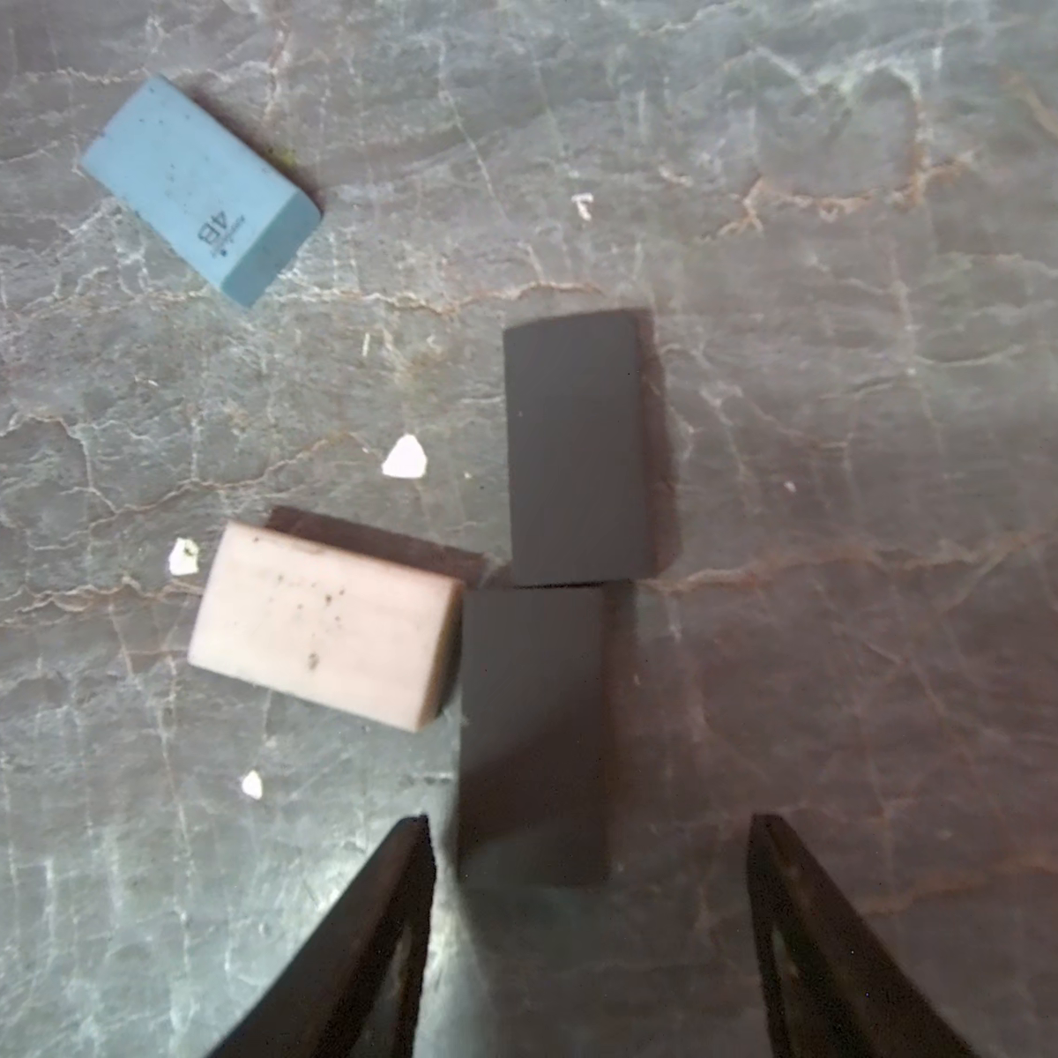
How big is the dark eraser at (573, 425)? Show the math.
Real size ≈ 4.4 cm
Edge pixels: (566, 317), (584, 582)
Apparent size = √((584 − 566)² + (582 − 317)²) = 266 px
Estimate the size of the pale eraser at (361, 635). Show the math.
Real size ≈ 4.6 cm
Edge pixels: (203, 594), (447, 658)
Apparent size = √((447 − 203)² + (658 − 594)²) = 252 px
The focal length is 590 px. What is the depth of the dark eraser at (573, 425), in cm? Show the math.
Distance = focal length × real size / apparent size = 590 × 4.4 / 266 = 9.8 cm
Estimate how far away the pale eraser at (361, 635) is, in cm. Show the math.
Distance = focal length × real size / apparent size = 590 × 4.6 / 252 = 10.8 cm
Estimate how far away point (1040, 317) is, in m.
0.108
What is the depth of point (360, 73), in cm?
13.0
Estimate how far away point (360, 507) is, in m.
0.116
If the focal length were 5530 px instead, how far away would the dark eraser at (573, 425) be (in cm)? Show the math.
Distance = focal length × real size / apparent size = 5530 × 4.4 / 266 = 91.5 cm
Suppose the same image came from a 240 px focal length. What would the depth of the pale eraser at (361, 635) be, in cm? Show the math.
Distance = focal length × real size / apparent size = 240 × 4.6 / 252 = 4.4 cm
